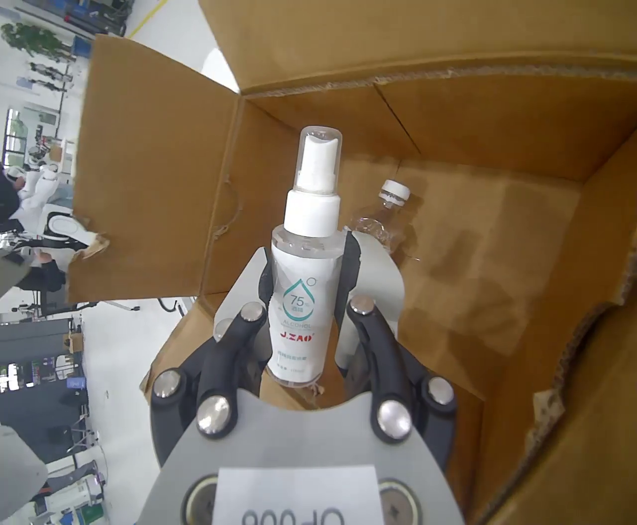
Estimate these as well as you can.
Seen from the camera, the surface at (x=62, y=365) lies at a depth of 372 cm.
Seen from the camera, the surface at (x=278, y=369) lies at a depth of 14 cm.
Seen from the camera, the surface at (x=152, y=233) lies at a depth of 23 cm.
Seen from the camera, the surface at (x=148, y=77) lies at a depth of 19 cm.
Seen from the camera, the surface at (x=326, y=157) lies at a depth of 10 cm.
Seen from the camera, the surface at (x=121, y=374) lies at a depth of 281 cm.
